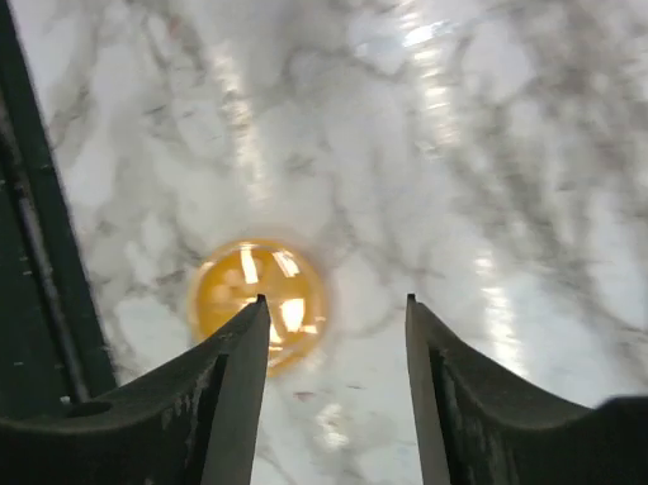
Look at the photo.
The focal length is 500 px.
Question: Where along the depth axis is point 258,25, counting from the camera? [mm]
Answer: 276 mm

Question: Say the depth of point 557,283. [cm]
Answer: 25.6 cm

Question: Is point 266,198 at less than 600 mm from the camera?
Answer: yes

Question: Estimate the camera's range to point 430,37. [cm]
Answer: 25.9 cm

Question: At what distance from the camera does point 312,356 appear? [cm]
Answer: 28.2 cm

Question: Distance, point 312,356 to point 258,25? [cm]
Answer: 18.6 cm

